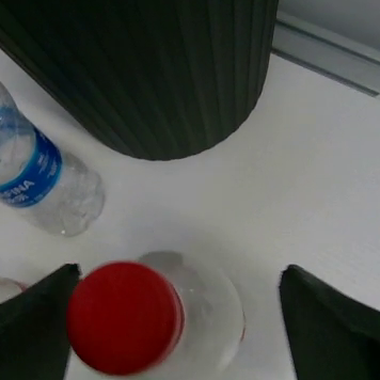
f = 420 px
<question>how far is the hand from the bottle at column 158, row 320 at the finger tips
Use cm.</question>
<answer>I estimate 3.8 cm.</answer>
